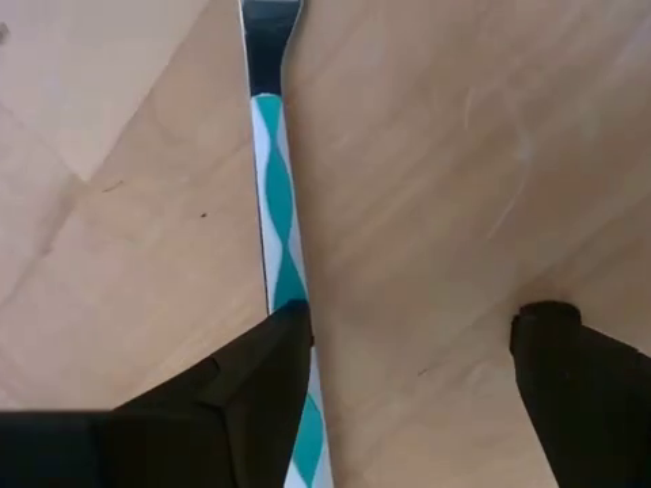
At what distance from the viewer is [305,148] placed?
0.310 feet

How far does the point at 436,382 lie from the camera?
104 millimetres

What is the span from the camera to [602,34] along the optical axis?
0.230ft

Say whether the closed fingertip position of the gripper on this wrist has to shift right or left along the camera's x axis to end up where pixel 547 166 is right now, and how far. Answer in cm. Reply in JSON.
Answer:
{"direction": "right", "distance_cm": 2.2}

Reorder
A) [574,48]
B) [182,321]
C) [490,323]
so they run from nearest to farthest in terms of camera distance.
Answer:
[574,48]
[490,323]
[182,321]

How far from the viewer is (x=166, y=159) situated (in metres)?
0.107

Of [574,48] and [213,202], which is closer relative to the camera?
[574,48]

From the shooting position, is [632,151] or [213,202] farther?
[213,202]

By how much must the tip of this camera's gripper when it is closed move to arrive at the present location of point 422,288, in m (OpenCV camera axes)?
(0.001, -0.010, -0.011)

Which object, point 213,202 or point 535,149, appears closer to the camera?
point 535,149

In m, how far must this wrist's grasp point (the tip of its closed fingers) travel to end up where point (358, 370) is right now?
0.017

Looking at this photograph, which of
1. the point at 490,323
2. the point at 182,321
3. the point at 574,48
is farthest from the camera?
the point at 182,321

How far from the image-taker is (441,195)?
8.8cm

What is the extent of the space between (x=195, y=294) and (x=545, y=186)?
0.289 ft

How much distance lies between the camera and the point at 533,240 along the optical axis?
8.5 centimetres

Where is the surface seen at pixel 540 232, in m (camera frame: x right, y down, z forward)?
(0.043, -0.002, 0.084)

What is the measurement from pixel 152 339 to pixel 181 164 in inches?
2.10

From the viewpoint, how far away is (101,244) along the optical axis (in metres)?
0.122

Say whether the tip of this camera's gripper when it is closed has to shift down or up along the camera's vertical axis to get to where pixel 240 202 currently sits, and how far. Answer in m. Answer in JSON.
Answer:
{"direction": "up", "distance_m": 0.030}

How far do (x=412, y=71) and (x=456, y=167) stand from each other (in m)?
0.020

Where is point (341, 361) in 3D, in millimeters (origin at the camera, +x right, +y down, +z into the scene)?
(4, 30, 111)

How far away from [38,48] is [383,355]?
0.353ft

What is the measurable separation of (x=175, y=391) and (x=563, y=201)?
0.075 m

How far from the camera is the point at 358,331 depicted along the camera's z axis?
10.6cm

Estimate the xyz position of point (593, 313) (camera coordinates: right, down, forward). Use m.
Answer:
(0.056, 0.015, 0.086)

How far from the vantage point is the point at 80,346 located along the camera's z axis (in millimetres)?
140

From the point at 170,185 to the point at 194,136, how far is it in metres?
0.014
